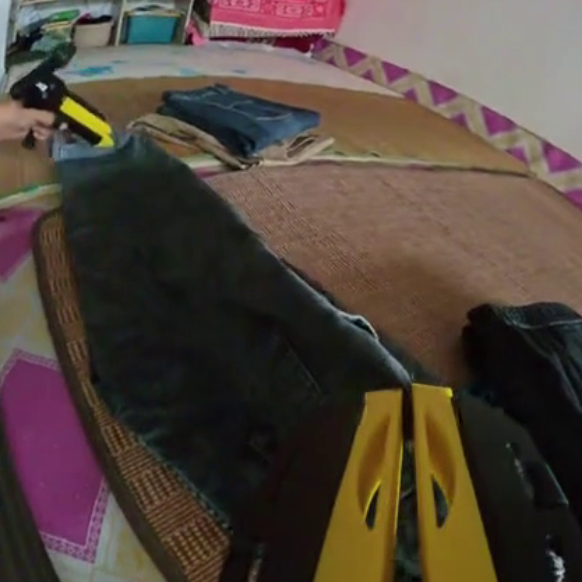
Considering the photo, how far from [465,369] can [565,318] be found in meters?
0.18

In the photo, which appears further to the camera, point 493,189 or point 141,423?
point 493,189

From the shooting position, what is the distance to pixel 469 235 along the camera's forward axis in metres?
0.85

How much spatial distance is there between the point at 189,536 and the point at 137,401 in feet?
0.46

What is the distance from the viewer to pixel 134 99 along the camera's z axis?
1166 mm

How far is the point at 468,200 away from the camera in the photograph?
103.5 cm

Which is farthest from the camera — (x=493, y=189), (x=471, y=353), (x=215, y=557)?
(x=493, y=189)

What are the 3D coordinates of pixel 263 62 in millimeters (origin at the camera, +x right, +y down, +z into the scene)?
(-219, -1239, 2061)

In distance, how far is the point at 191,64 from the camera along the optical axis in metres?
1.73

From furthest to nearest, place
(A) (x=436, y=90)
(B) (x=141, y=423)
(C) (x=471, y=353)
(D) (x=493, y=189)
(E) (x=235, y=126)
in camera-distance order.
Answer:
(A) (x=436, y=90), (D) (x=493, y=189), (E) (x=235, y=126), (C) (x=471, y=353), (B) (x=141, y=423)

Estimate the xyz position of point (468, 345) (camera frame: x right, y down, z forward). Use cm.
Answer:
(24.1, 6.9, 50.2)

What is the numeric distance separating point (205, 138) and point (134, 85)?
0.69 meters

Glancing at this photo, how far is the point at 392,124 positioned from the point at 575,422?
139.8 cm

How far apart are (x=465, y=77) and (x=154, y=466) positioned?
2.24 meters

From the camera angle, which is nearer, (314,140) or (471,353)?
(471,353)

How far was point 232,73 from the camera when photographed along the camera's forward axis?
65.89 inches

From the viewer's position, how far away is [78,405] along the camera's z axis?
0.37 metres

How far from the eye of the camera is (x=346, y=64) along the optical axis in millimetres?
2490

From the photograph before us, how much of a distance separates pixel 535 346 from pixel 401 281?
26.0cm

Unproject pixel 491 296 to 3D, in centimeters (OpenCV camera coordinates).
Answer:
(36.0, -0.1, 66.0)

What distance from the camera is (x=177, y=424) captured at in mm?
348

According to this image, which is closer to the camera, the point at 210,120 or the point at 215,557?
the point at 215,557

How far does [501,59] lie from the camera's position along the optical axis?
1.68 metres
